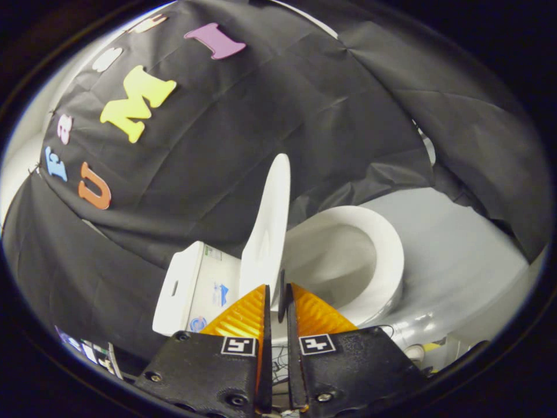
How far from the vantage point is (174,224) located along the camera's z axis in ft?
3.643

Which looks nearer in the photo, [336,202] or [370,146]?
[370,146]

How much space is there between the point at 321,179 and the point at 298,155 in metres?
0.206

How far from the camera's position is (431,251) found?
453mm

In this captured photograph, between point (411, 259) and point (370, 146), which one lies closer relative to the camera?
point (411, 259)

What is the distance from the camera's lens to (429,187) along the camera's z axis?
0.616 m

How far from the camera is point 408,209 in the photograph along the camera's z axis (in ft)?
2.080

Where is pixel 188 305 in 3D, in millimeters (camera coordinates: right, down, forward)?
(-232, 285, 381)

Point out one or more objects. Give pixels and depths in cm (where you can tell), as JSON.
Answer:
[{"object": "raised toilet lid", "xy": [269, 232]}, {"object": "tank", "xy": [191, 287], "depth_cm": 42.7}, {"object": "black cloth wall", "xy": [249, 133], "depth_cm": 80.1}, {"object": "toilet bowl", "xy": [365, 255]}]

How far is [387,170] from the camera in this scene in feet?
2.571

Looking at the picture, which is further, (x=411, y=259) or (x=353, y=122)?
(x=353, y=122)

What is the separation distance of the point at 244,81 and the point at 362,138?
0.612m

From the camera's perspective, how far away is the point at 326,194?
1.073m

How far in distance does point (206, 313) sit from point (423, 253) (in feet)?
2.321

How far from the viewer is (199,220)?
3.665ft

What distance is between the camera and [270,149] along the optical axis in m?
0.869

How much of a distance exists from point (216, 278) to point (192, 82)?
90.6 cm

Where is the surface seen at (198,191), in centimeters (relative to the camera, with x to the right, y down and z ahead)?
(-44.4, -11.4, 97.2)
